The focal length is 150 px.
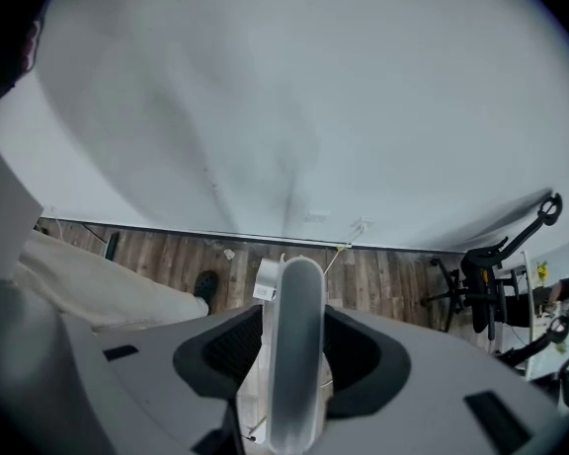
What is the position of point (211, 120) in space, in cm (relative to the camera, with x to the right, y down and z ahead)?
(-15.6, -22.7, 26.3)

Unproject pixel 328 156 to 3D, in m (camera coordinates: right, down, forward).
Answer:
(0.106, -0.175, 0.337)

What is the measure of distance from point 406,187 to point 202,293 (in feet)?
3.230

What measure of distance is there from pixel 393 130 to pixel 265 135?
282 millimetres

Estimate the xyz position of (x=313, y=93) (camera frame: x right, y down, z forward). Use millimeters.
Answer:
(49, -240, 210)

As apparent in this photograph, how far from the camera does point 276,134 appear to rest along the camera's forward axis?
11.65 inches

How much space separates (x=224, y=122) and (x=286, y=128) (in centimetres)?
13.3

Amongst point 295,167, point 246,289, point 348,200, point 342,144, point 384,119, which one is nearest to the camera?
point 384,119

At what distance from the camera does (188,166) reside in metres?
0.379

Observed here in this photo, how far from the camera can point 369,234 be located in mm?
714

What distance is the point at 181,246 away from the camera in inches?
33.29

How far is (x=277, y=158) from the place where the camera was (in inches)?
14.01

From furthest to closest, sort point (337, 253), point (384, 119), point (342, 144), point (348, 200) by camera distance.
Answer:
1. point (337, 253)
2. point (348, 200)
3. point (342, 144)
4. point (384, 119)

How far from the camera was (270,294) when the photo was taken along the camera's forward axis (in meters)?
0.738

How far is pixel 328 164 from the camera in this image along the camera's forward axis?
0.359 metres

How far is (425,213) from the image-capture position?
49.4cm

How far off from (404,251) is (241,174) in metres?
1.205

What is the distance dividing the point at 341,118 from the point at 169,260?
1.090 meters

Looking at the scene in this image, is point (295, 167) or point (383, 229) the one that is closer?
point (295, 167)

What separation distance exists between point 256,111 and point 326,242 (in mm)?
735

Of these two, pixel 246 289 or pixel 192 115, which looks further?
pixel 246 289

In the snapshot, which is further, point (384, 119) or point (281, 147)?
point (281, 147)

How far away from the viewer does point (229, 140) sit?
311mm
